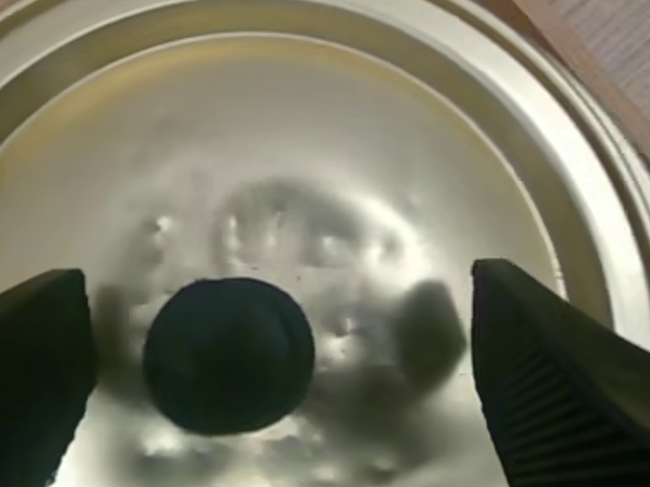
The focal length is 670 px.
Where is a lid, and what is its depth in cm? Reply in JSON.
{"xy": [313, 117], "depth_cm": 14.4}
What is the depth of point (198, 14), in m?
0.142
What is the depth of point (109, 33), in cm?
13.7
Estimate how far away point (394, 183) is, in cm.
14.1
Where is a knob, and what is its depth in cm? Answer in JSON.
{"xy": [227, 357], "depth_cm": 11.2}
